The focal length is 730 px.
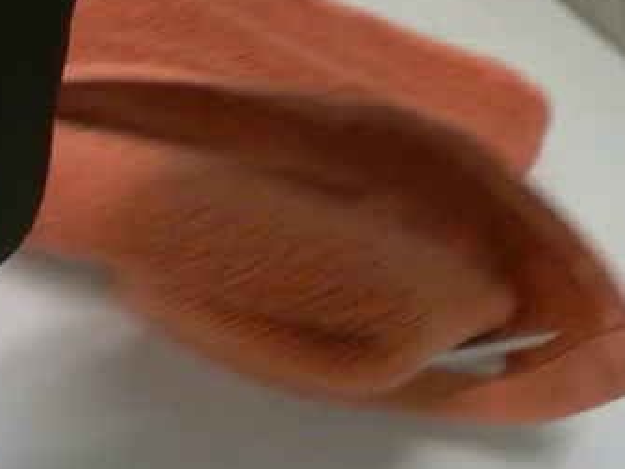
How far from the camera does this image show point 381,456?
0.28 m

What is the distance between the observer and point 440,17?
0.49 metres

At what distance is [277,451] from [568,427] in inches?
5.63

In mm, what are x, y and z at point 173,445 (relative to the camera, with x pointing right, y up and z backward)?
(-45, -69, -248)

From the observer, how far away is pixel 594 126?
49.5 centimetres

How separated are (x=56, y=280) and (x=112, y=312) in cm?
2.2

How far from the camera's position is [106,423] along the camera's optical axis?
0.24m

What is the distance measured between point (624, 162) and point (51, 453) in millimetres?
403

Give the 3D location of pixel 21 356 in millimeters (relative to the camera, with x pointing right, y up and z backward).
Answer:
(-93, -39, -246)

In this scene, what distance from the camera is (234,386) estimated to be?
26.7 cm

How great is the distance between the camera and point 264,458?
25.7 centimetres

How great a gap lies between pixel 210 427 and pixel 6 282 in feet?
0.28

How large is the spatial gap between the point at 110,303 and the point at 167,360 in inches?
1.14

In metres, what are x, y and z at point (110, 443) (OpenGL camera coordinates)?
(-0.063, -0.066, -0.242)

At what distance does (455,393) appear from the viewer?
0.883ft

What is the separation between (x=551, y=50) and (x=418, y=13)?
13.0 centimetres

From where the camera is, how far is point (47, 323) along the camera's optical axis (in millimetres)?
255

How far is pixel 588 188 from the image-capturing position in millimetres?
446
